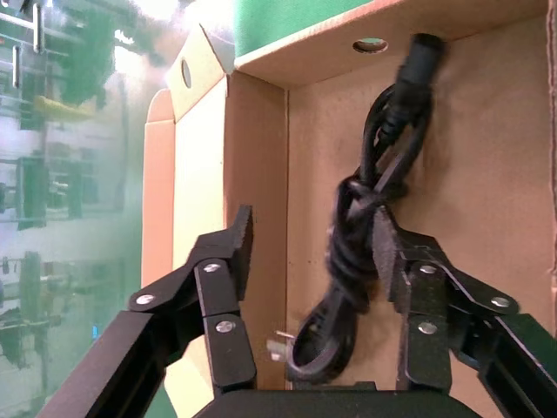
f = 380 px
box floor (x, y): x=488, y=174
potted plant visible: 0.
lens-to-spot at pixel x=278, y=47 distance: 22.1 centimetres.
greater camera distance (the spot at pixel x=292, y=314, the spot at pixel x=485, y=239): The spot at pixel x=292, y=314.
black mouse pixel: Not in frame.
